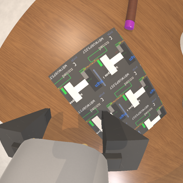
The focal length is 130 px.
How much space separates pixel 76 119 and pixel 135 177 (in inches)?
9.85

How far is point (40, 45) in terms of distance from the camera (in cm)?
20.8

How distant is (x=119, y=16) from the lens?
0.692ft

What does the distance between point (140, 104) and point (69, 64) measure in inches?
5.95

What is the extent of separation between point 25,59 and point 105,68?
149 millimetres

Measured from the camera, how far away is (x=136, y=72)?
219 mm

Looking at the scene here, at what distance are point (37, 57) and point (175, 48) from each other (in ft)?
0.96

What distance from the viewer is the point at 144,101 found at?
0.754 feet

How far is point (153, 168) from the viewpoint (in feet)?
0.95

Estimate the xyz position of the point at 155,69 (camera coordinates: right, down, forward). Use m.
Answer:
(0.134, -0.045, 0.237)

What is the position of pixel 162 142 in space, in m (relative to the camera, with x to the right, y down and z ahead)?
(0.184, 0.132, 0.273)

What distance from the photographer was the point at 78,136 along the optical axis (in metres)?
0.24

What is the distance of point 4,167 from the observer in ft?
3.19

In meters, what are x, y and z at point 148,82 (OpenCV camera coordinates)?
(0.110, -0.017, 0.224)

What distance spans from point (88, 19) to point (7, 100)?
0.735 feet

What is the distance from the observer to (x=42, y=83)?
220 millimetres

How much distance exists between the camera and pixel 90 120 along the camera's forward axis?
0.23m
